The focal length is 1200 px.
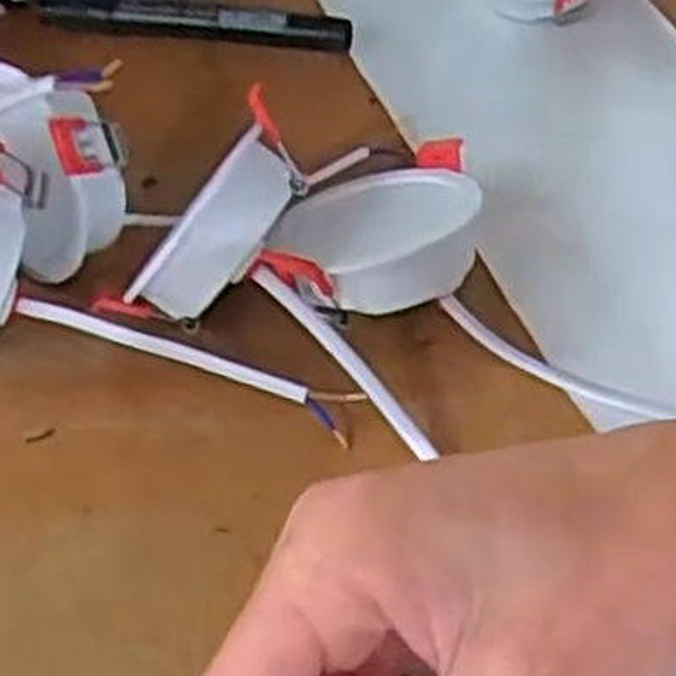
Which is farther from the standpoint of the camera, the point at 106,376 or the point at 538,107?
the point at 538,107

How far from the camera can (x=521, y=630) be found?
19.5cm

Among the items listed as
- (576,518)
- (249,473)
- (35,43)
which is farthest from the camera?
(35,43)

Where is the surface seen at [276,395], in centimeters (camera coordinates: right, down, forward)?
(-1.9, 1.9, 39.0)

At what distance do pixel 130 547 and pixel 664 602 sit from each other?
0.21 meters

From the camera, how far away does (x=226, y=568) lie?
359mm

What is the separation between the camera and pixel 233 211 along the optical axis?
38.2 centimetres

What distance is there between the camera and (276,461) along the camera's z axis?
379mm

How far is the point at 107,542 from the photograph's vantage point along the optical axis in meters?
0.37

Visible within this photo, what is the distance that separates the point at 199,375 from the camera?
0.40 meters

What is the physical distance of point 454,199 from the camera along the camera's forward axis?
1.345 ft

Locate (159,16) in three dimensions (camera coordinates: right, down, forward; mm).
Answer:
(-74, -134, 524)

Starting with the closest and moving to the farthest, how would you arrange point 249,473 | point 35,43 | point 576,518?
point 576,518 → point 249,473 → point 35,43

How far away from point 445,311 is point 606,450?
19.5 centimetres

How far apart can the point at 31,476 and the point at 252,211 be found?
109 mm

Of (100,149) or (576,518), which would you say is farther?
(100,149)

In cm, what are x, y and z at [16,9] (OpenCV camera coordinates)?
(-13.6, -14.0, 53.9)

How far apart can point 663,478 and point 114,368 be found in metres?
0.24

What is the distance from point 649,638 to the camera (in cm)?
19.5

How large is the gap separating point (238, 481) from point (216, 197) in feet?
0.29

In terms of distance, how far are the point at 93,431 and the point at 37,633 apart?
0.07 meters

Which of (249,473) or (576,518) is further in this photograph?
(249,473)

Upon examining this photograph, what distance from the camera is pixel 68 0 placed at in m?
0.54
